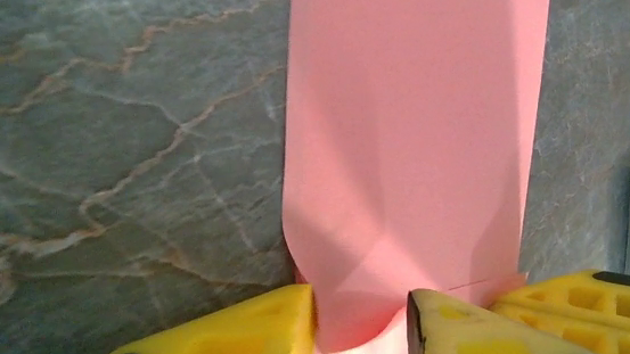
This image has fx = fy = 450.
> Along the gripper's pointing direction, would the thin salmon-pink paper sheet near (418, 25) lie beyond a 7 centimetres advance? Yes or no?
No
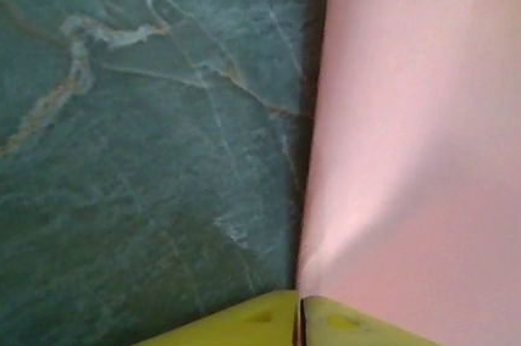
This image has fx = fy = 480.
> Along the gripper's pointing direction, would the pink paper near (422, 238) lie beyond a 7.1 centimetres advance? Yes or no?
No
